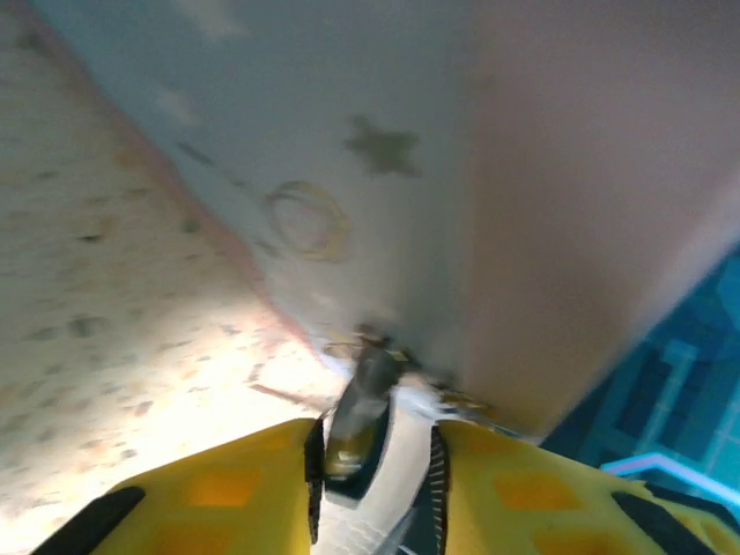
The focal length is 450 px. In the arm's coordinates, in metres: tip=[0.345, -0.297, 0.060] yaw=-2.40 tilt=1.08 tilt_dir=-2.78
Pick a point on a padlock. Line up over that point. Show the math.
Padlock: at (359, 416)
Where the gripper would land: (365, 436)
Error right in the picture ≈ 0.000 m
Error up in the picture ≈ 0.005 m
Picture right, in the arm's axes = (cos(yaw), sin(yaw)) = (cos(-2.40), sin(-2.40)) = (-0.737, -0.675)
Picture up, in the arm's axes = (-sin(yaw), cos(yaw)) = (0.675, -0.737)
Move = error right × picture right + error up × picture up = 0.000 × (-0.737, -0.675) + 0.005 × (0.675, -0.737) = (0.003, -0.004) m
Goal = tip + move = (0.345, -0.297) + (0.003, -0.004) = (0.348, -0.301) m
Distance to move = √(0.003² + (-0.004)²) = 0.005 m
Lined up before the move (within 0.02 m)? 0.005 < 0.02, so yes
